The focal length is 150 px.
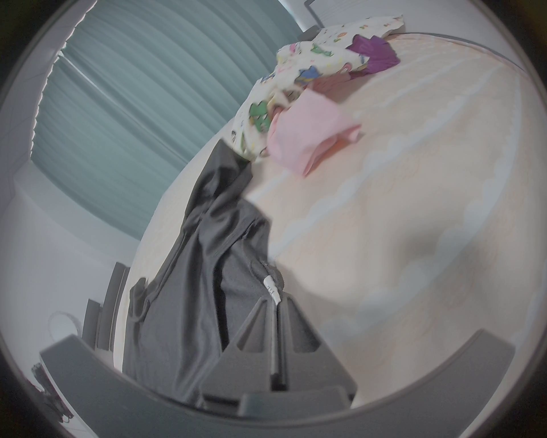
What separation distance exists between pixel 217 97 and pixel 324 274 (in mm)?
1571

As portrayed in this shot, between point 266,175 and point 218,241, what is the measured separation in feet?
0.33

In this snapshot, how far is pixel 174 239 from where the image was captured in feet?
0.98

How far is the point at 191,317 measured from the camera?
0.13m

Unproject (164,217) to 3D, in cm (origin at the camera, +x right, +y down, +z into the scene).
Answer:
(-44.9, -0.8, 52.0)

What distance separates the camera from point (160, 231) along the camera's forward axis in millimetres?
440

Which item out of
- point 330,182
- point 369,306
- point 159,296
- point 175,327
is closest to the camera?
point 369,306

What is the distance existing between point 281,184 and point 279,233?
6.0 cm

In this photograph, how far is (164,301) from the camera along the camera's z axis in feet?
0.61

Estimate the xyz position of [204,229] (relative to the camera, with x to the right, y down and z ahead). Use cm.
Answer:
(-8.2, 1.1, 16.7)

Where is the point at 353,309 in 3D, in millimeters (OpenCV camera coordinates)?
(43, 48, 66)

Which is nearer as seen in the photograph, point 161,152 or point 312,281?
point 312,281

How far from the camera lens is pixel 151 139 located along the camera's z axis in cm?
109.4

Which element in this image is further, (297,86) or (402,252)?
(297,86)

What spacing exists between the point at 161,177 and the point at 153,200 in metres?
0.38

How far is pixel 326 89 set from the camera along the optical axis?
0.23 meters

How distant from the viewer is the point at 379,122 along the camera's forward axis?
11.5 cm

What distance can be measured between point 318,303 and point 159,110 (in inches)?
68.48

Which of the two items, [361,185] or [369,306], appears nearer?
[369,306]

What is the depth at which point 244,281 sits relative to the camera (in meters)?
0.11

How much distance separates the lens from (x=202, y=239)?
16.3 centimetres

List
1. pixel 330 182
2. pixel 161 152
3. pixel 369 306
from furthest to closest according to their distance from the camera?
pixel 161 152, pixel 330 182, pixel 369 306

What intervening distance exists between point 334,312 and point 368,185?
8.8 centimetres
